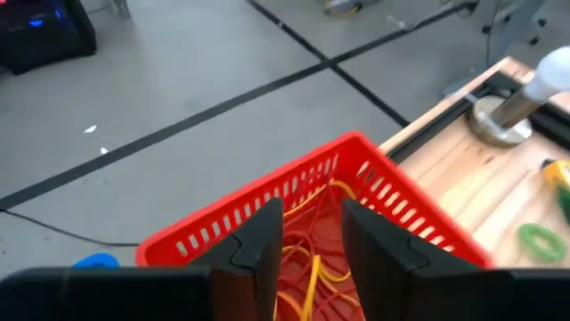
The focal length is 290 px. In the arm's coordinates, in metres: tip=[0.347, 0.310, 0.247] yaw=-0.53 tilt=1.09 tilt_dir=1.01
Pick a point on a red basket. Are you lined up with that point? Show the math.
Red basket: pixel (349, 160)
Where the gripper would land, going straight down: (295, 294)
Offset right in the image ~ 0.036 m
Offset up in the image ~ 0.078 m
Image right, in the arm's axes = (cos(yaw), sin(yaw)) = (cos(-0.53), sin(-0.53)) = (0.863, -0.506)
Image up, in the arm's axes = (-sin(yaw), cos(yaw)) = (0.506, 0.863)
Move = offset right * image right + offset up * image up = 0.036 * (0.863, -0.506) + 0.078 * (0.506, 0.863) = (0.071, 0.049) m
New position = tip + move = (0.347, 0.310) + (0.071, 0.049) = (0.418, 0.359) m
Distance to move = sqrt(0.071**2 + 0.049**2) = 0.086 m
Lined up (within 0.02 m)? 0.086 >= 0.02, so no
